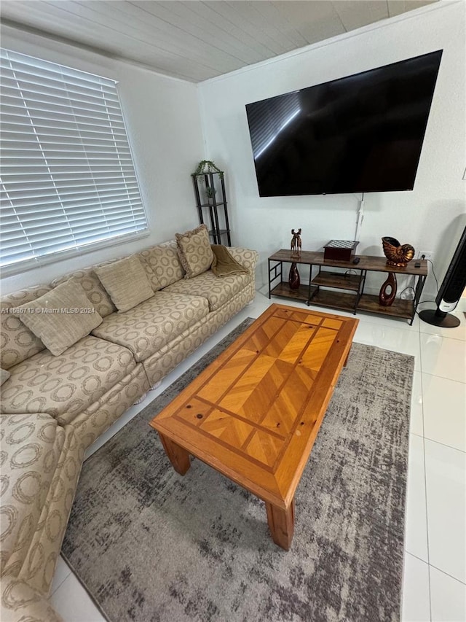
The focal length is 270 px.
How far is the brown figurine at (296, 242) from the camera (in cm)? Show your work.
Edge pixels: (297, 229), (297, 256)
Real span ~ 29.9 cm
Span in the image = 256 - 229 = 27 px
Depth = focal length * real span / span in the image = 270 * 29.9 / 27 = 299.0 cm
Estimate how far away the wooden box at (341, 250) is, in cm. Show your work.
Edge pixels: (323, 249), (356, 251)
Real span ~ 31.8 cm
Span in the image = sqrt((356 - 323)**2 + (251 - 249)**2) = 33 px
Depth = focal length * real span / span in the image = 270 * 31.8 / 33 = 260.2 cm
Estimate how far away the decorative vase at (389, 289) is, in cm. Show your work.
Edge pixels: (392, 272), (384, 306)
Real span ~ 33.5 cm
Span in the image = sqrt((392 - 384)**2 + (306 - 272)**2) = 35 px
Depth = focal length * real span / span in the image = 270 * 33.5 / 35 = 258.4 cm
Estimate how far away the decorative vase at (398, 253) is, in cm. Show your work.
Edge pixels: (383, 251), (414, 251)
Real span ~ 28.2 cm
Span in the image = 414 - 383 = 31 px
Depth = focal length * real span / span in the image = 270 * 28.2 / 31 = 245.6 cm
